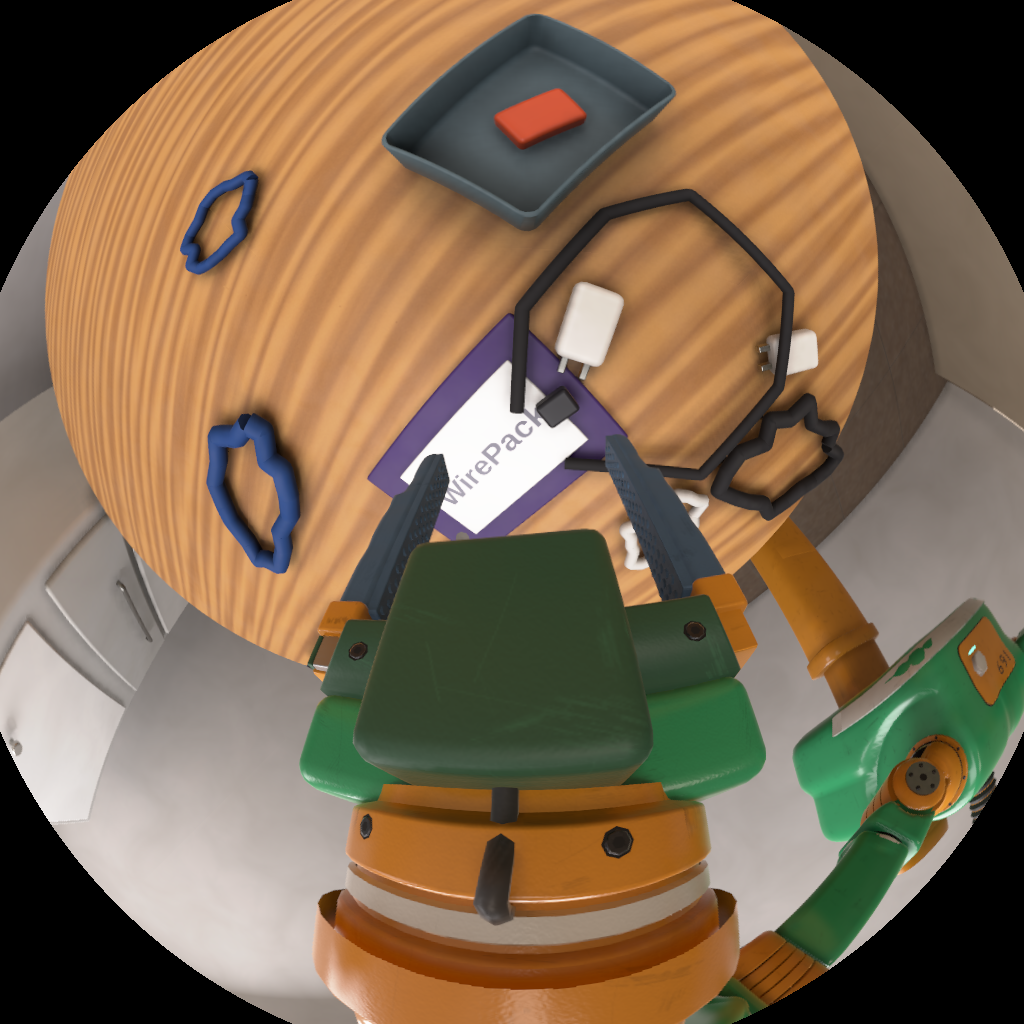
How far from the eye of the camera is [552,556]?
1.82 inches

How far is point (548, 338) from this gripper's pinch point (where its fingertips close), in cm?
10.3

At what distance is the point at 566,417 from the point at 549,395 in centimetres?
1.9

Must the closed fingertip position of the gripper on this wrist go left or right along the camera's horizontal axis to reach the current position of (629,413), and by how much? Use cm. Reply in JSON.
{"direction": "right", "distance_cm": 8.3}

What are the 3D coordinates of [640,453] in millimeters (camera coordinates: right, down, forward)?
(105, -48, 258)

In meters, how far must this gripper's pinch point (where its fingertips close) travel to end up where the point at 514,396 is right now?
0.071

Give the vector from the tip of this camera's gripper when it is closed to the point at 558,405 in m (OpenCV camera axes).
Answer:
(0.025, -0.045, 0.053)

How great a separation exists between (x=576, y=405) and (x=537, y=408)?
0.088 ft

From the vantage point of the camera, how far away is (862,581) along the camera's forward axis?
3.143 feet

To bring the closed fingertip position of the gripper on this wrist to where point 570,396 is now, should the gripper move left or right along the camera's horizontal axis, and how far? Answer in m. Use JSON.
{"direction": "right", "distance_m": 0.033}

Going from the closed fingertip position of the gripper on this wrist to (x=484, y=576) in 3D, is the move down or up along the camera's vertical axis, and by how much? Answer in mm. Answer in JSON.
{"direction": "down", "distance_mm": 36}

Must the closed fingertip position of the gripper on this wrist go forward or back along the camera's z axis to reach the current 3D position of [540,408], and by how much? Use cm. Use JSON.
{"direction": "forward", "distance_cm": 5.5}

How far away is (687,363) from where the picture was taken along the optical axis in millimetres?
212

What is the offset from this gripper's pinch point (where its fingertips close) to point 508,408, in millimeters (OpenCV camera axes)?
(-9, -47, 66)

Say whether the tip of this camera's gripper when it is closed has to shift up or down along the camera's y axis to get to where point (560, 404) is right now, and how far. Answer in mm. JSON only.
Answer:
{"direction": "up", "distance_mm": 46}

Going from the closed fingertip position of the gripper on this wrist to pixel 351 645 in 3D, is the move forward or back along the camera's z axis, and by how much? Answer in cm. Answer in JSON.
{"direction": "back", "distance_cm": 10.4}

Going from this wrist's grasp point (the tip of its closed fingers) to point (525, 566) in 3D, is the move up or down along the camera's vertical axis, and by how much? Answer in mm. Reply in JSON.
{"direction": "down", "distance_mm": 34}

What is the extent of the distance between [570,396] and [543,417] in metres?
0.024

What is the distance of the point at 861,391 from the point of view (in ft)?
2.587

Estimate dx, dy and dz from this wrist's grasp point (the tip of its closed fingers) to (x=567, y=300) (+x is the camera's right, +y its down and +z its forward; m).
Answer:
(0.031, -0.115, 0.026)
